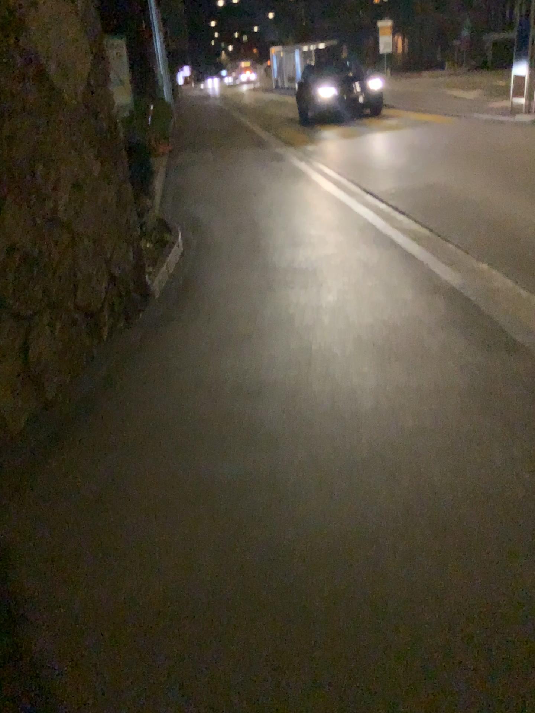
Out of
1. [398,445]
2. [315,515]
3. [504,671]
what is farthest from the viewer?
[398,445]

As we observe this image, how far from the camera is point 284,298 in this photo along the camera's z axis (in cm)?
399

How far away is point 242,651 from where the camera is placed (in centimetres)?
157

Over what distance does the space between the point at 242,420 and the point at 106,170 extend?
187cm

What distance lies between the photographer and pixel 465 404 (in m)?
2.65

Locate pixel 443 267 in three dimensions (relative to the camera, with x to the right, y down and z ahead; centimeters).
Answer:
(134, -62, 446)

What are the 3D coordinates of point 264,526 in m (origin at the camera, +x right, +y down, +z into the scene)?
(-0.01, 0.60, 2.00)

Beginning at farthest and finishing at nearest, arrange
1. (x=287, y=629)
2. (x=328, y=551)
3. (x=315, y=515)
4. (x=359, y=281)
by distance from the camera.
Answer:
1. (x=359, y=281)
2. (x=315, y=515)
3. (x=328, y=551)
4. (x=287, y=629)

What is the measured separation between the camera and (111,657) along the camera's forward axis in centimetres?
159

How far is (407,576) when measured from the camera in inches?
69.7

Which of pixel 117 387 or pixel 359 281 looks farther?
pixel 359 281

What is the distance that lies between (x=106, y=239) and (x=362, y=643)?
8.90 feet

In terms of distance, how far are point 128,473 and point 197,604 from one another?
0.74m

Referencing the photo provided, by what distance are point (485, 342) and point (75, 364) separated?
2214mm

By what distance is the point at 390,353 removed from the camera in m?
3.14

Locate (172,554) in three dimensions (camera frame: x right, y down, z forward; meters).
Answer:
(-0.30, 0.67, 1.91)

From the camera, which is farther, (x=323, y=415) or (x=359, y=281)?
(x=359, y=281)

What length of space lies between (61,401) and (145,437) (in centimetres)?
61

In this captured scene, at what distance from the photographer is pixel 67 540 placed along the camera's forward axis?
2.00 meters

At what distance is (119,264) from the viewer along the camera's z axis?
374 centimetres

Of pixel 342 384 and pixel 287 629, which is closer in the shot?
pixel 287 629

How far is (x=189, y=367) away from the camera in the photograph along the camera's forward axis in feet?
10.3

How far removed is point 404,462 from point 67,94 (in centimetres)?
247
